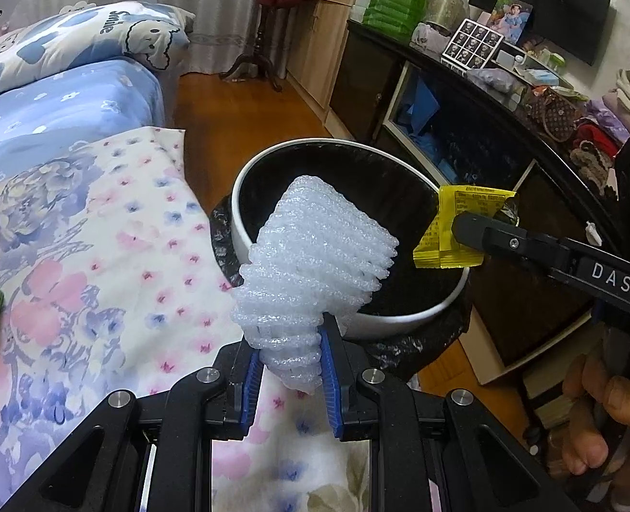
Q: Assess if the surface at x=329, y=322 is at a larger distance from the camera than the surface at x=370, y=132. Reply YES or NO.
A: NO
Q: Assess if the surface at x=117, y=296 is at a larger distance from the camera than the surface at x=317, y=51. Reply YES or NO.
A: NO
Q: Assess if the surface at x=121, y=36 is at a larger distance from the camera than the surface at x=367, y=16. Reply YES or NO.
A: NO
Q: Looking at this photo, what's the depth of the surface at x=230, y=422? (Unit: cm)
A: around 6.4 cm
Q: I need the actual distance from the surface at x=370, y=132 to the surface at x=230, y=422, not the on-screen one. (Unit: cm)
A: around 126.7 cm
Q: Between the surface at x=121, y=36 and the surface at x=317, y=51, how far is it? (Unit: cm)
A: around 129.6 cm
